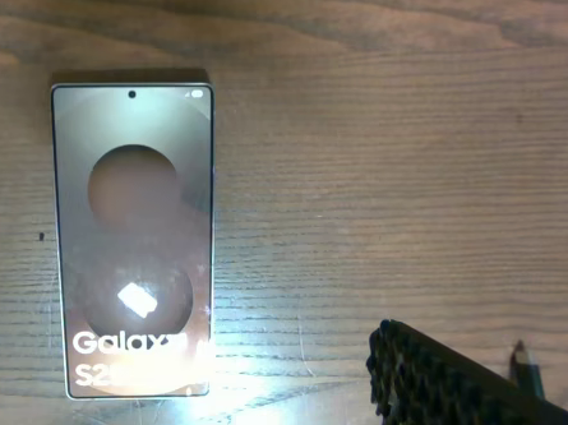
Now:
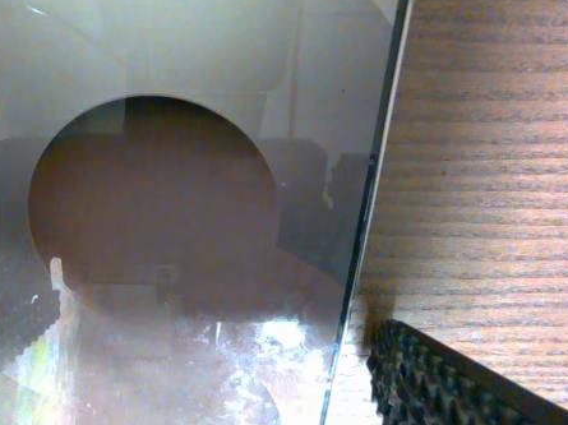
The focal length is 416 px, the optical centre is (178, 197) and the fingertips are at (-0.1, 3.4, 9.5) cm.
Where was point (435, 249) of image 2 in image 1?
[238, 204]
